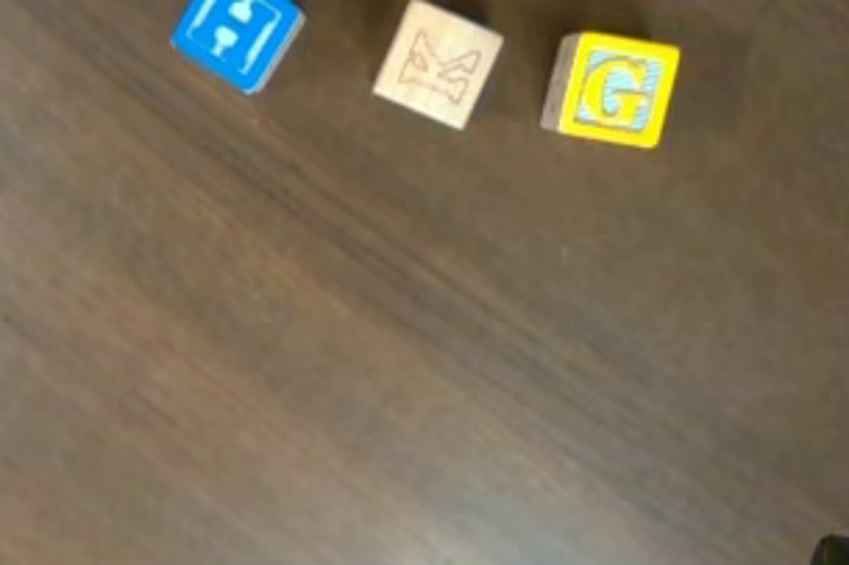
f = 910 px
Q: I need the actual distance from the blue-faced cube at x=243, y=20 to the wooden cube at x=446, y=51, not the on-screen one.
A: That's roughly 2.5 in.
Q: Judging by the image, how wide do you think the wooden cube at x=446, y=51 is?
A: My estimate is 1.2 in.
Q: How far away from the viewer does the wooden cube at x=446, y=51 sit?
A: 10.8 in, roughly.
